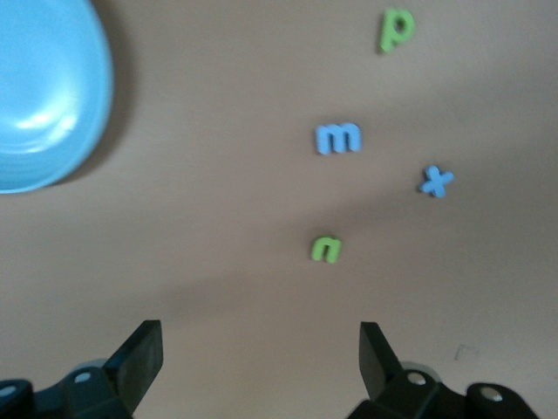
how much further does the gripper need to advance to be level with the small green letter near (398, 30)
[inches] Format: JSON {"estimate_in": 5.4}
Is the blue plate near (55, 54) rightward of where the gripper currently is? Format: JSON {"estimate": false}
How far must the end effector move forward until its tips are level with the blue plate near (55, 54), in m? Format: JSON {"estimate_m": 0.124}
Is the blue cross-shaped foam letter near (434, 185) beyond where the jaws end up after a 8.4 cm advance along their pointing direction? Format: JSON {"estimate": true}
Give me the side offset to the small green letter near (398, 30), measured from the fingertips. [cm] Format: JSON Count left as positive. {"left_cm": -10.8}
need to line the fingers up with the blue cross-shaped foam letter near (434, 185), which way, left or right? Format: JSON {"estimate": "right"}
